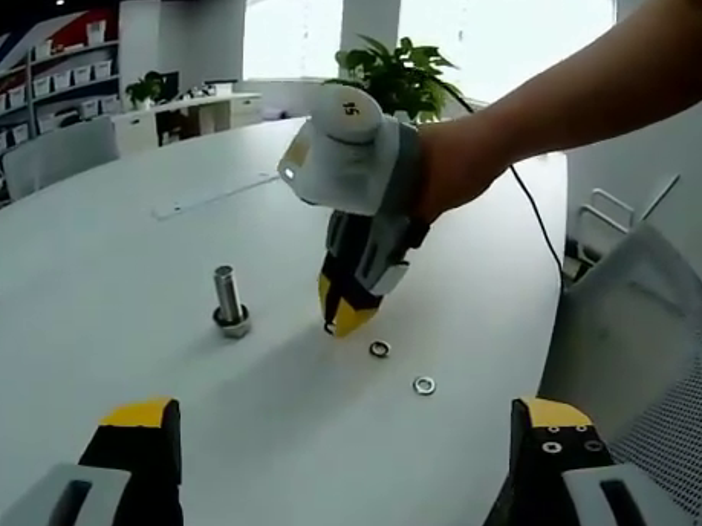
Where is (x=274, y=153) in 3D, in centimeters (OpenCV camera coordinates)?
(-20.7, -30.1, 83.6)

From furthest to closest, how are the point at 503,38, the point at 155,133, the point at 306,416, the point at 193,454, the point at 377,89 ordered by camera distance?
1. the point at 155,133
2. the point at 503,38
3. the point at 377,89
4. the point at 306,416
5. the point at 193,454

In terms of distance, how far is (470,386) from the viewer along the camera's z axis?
254 millimetres

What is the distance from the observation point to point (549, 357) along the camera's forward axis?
30.4cm

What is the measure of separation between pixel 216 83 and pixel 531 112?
4.164 metres

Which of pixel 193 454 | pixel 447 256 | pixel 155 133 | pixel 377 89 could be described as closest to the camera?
pixel 193 454

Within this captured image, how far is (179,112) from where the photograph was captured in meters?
2.839

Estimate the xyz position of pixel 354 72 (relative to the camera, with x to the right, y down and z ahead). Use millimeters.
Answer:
(15, -573, 856)

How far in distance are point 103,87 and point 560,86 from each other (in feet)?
16.405

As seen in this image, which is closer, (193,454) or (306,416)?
(193,454)

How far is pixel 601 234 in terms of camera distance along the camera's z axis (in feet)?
4.048

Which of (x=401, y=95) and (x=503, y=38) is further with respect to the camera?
(x=503, y=38)

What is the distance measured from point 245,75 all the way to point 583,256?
4178 mm

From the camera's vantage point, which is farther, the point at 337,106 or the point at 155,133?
the point at 155,133

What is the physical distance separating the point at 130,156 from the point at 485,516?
119.8 cm

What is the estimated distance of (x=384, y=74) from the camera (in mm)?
824

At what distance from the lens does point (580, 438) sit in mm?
68

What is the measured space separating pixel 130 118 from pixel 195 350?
265.0 centimetres

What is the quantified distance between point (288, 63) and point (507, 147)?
3.806m

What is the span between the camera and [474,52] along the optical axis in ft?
6.825

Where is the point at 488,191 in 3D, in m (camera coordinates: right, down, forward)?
(0.329, -0.169, 0.711)

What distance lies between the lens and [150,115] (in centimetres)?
209.7

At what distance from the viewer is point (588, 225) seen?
49.87 inches
